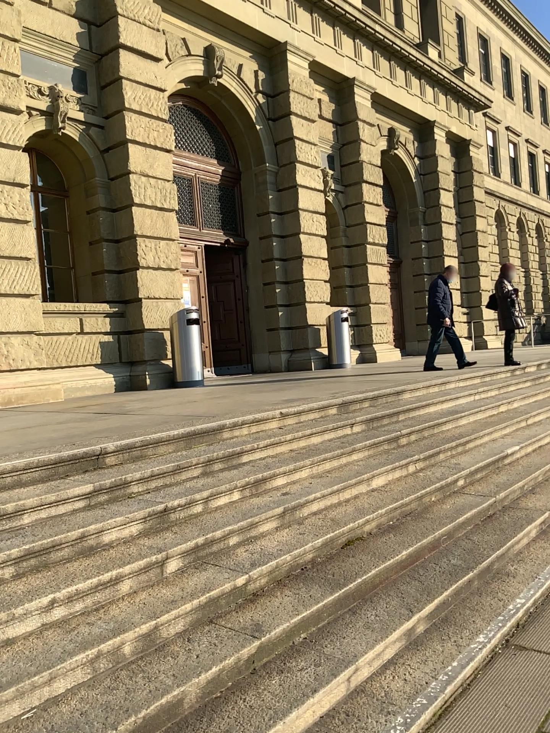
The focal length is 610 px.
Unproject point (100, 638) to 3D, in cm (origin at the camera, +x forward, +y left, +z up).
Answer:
(246, 70, -113)

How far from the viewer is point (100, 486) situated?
137 inches

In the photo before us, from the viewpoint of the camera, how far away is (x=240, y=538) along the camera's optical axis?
339 cm

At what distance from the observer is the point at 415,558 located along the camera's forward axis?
3.60 meters

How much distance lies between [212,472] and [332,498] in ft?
2.72

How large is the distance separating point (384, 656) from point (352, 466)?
1.97m

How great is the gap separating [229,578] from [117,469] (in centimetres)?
112

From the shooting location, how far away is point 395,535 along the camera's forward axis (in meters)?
3.76

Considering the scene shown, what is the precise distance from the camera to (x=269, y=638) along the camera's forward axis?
269 centimetres

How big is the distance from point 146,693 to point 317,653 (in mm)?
794

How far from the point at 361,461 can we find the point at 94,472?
2150mm

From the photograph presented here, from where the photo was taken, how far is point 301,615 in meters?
2.84

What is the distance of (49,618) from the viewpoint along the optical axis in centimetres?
248

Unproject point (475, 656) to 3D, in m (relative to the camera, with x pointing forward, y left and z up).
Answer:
(2.87, -0.95, -1.40)

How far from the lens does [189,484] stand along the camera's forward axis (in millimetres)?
3822

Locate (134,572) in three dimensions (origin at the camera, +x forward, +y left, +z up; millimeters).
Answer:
(2883, 660, -1016)

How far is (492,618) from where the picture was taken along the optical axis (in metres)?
3.14
